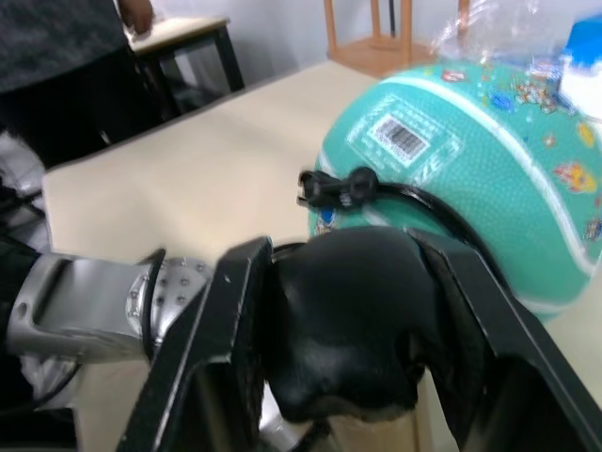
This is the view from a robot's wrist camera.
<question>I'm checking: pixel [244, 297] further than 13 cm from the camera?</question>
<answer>No.</answer>
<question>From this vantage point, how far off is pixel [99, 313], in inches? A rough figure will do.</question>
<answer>8 in.</answer>
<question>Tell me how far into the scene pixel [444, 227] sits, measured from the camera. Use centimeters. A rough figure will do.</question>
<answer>16 cm.</answer>
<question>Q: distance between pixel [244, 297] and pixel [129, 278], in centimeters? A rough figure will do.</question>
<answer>18 cm.</answer>
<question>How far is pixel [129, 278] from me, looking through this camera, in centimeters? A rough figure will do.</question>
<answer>22 cm.</answer>
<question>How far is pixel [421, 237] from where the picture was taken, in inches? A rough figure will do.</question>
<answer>3 in.</answer>
